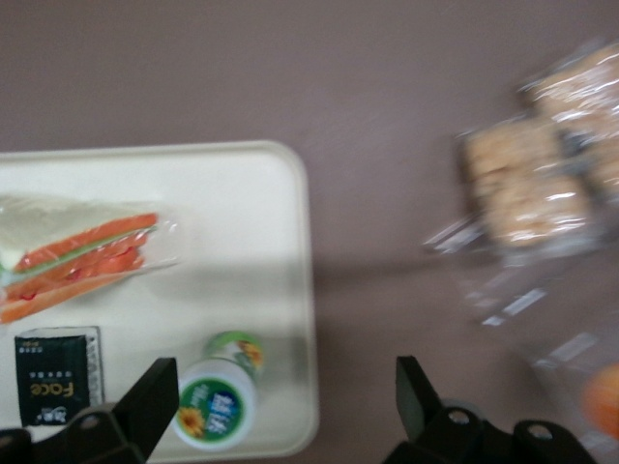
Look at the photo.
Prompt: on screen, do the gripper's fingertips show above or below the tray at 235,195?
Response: Below.

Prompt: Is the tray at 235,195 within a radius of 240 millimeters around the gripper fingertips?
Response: Yes.

